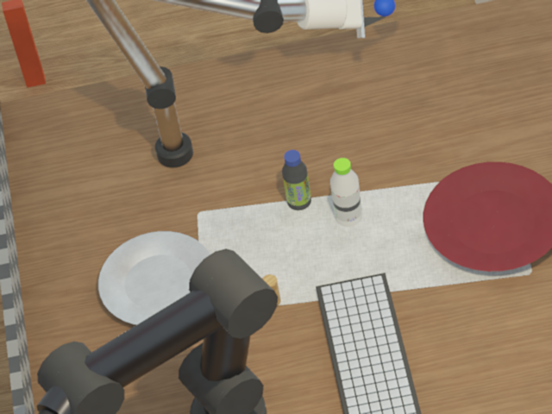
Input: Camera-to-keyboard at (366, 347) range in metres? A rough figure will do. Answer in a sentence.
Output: Seen from the camera, the keyboard at (366, 347) lies at a depth of 3.2 m.
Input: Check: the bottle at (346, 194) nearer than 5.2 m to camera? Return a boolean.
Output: true
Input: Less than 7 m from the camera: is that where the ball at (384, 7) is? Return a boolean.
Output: true
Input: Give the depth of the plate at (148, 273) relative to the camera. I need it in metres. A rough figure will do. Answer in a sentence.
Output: The plate at (148, 273) is at a depth of 3.4 m.
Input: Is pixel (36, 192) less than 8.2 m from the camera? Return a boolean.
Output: true
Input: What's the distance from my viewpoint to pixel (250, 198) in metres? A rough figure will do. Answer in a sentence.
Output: Pixel (250, 198) is at a depth of 3.5 m.
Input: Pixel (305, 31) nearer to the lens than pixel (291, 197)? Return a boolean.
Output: false
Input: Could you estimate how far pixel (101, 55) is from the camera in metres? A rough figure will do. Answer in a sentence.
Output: The depth of pixel (101, 55) is 4.8 m.
